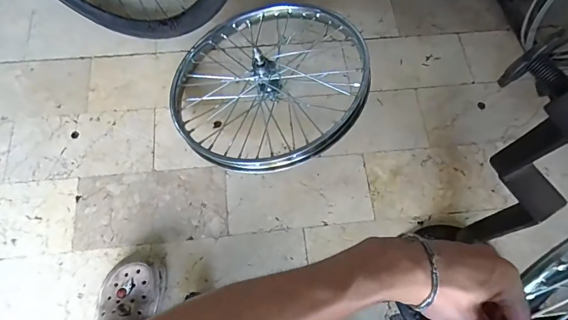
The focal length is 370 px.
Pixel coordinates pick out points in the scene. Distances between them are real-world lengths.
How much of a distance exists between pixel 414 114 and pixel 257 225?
43.7cm

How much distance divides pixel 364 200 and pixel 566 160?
455mm

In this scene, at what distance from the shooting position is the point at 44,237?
2.350 ft

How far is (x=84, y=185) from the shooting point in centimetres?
75.3

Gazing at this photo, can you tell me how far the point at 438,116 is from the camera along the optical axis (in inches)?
33.35

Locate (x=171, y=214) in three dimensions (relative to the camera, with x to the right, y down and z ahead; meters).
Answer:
(-0.226, 0.111, 0.740)

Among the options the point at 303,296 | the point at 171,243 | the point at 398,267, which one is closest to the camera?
the point at 303,296

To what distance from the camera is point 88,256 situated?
706mm

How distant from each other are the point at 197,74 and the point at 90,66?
249 millimetres

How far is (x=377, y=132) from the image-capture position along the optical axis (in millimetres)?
824

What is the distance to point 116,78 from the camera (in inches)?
33.21

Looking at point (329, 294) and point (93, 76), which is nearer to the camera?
point (329, 294)

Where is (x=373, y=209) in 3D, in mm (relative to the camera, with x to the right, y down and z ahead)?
(184, 102, 762)

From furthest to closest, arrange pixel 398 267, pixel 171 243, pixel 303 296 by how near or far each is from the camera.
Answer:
1. pixel 171 243
2. pixel 398 267
3. pixel 303 296

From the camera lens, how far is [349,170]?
78.7cm

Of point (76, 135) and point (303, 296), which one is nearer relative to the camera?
point (303, 296)

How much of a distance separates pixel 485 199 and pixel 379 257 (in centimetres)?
60.0

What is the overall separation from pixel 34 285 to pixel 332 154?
631 mm

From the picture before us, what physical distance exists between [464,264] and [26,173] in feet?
2.683

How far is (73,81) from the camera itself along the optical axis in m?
0.836

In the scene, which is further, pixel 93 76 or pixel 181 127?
pixel 93 76

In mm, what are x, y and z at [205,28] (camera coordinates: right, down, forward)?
(-181, -304, 862)

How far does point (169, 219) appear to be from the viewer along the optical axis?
736mm
